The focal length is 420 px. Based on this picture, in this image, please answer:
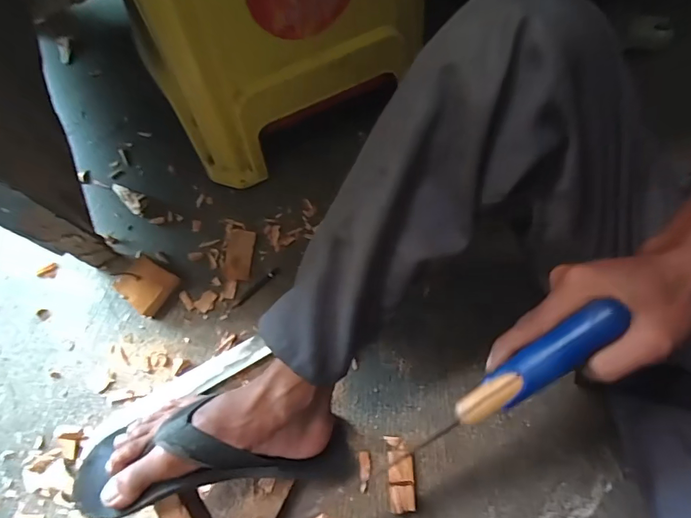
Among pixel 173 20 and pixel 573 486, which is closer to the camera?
pixel 173 20

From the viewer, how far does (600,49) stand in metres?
0.274

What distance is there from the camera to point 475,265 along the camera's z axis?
0.537 meters

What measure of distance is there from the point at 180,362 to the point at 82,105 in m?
0.451

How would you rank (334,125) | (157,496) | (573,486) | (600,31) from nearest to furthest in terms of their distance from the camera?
(600,31) → (157,496) → (573,486) → (334,125)

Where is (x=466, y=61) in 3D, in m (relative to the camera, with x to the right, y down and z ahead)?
(0.078, -0.128, 0.271)

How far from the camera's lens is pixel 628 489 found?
501 mm

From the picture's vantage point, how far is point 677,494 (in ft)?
1.063

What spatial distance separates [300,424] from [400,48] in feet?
1.478

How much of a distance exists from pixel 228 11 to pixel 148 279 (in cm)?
34.6

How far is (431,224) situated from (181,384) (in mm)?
402

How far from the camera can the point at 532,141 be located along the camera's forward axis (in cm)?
27.8

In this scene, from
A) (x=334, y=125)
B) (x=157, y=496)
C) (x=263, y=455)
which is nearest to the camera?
(x=157, y=496)

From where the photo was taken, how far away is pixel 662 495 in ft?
1.079

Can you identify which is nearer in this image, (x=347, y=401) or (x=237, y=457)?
(x=237, y=457)

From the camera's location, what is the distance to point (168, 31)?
0.406 m

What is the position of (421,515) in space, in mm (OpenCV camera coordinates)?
(90, 305, 498)

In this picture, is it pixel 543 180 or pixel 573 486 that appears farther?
pixel 573 486

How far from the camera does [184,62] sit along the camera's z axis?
17.25 inches

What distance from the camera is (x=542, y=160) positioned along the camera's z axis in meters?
0.287

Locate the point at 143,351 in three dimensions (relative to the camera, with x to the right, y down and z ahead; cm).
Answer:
(-27.0, 12.4, 56.0)

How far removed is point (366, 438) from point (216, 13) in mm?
497

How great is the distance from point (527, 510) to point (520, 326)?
13.04 inches
